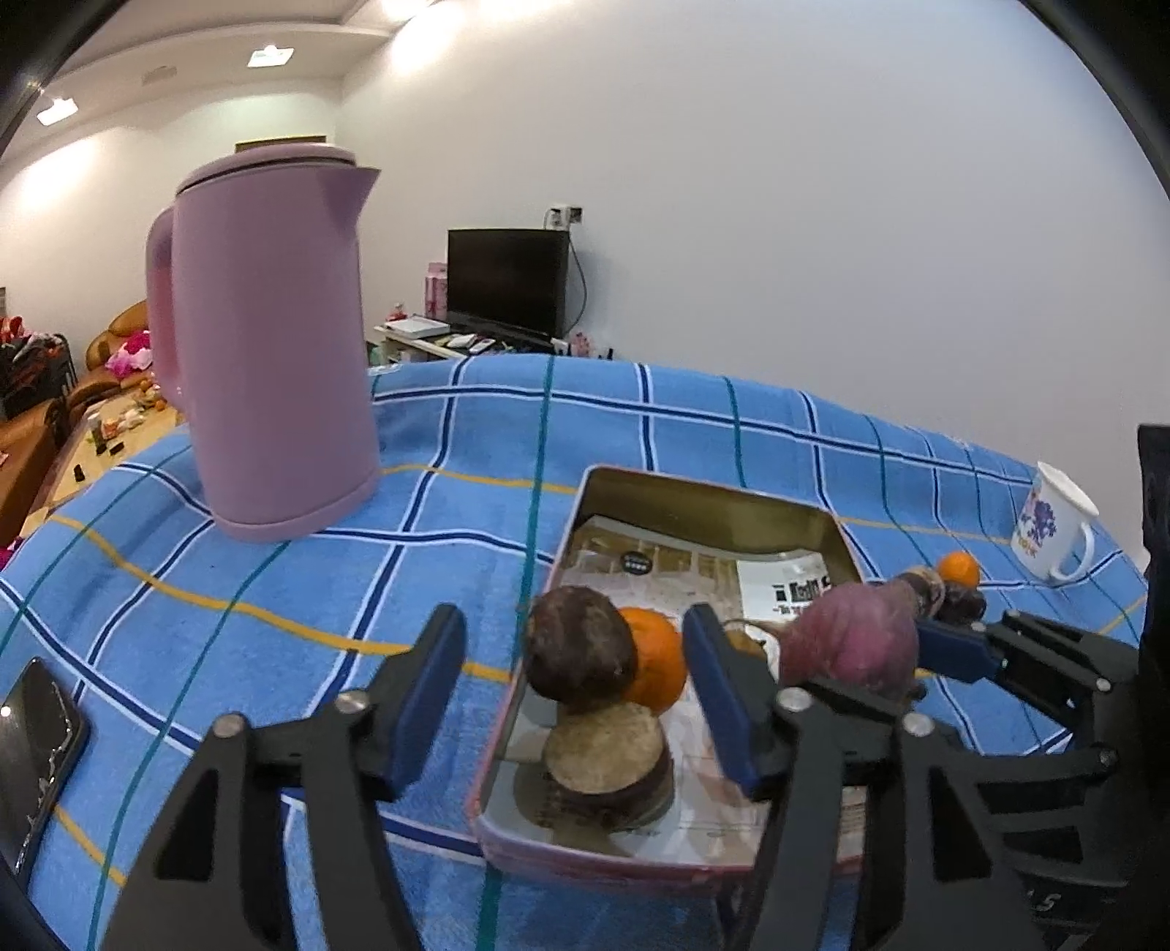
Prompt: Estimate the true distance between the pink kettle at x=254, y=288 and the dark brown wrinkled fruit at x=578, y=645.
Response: about 22.7 centimetres

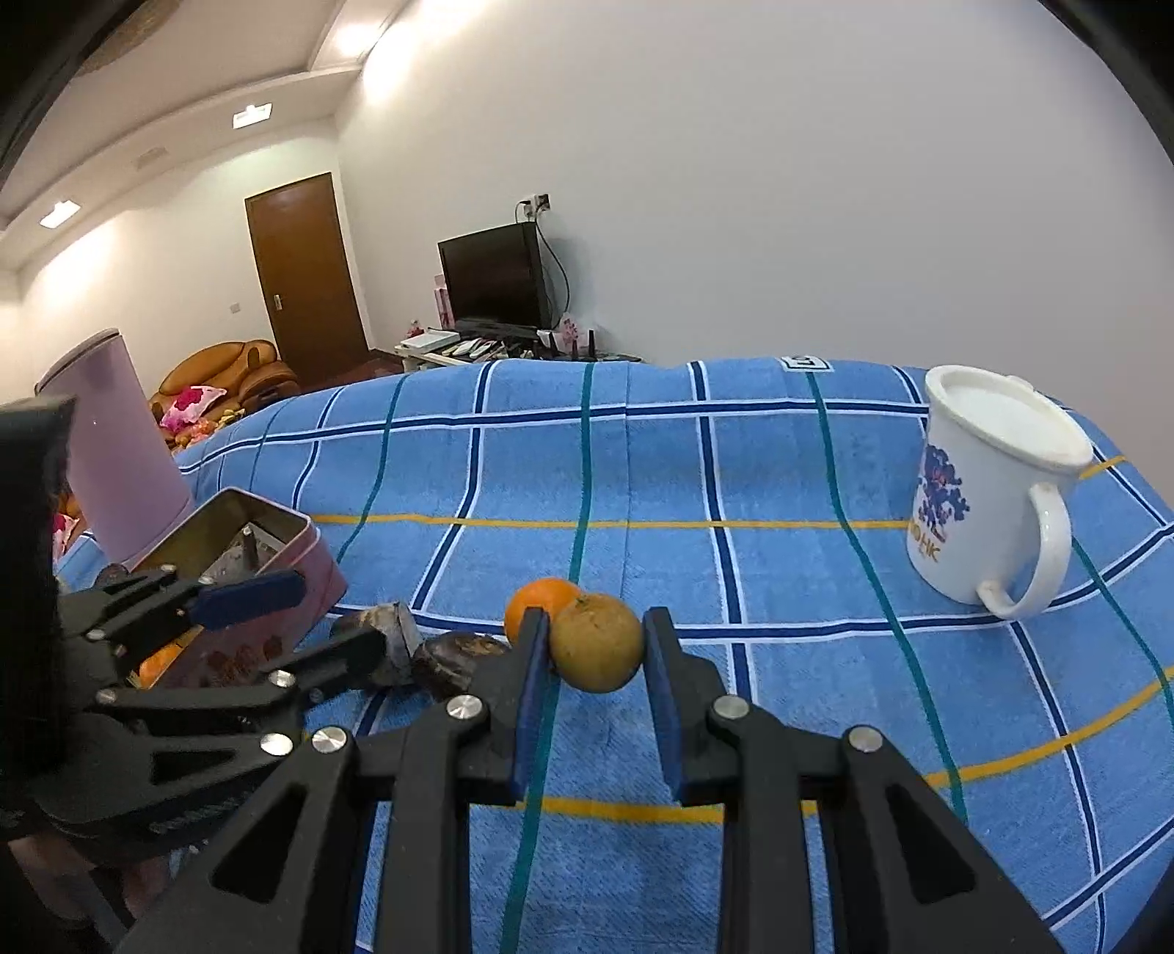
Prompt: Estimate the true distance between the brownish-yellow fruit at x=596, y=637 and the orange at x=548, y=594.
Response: about 6.6 centimetres

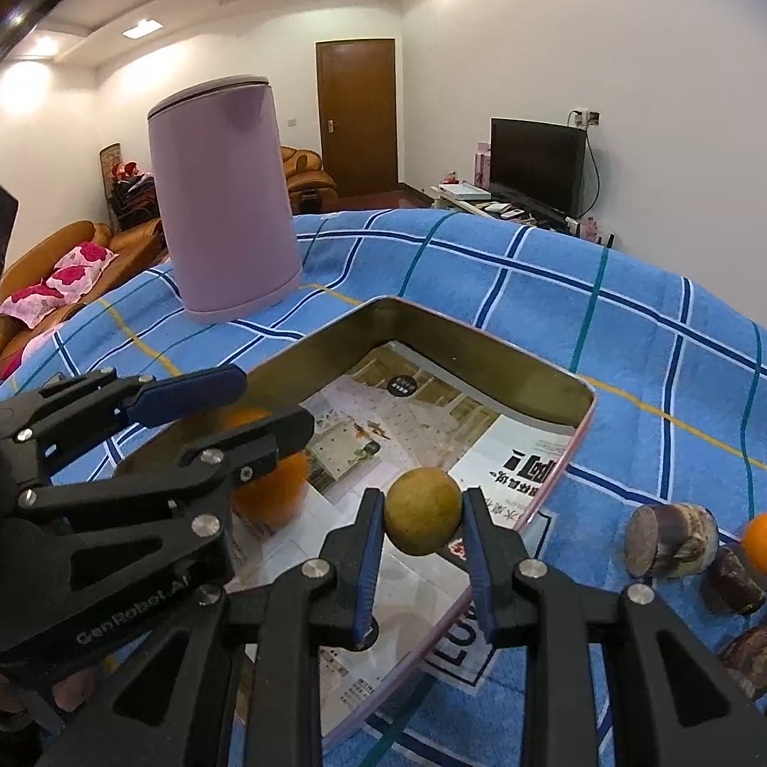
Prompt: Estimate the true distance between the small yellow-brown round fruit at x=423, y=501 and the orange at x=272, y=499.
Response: about 7.3 centimetres

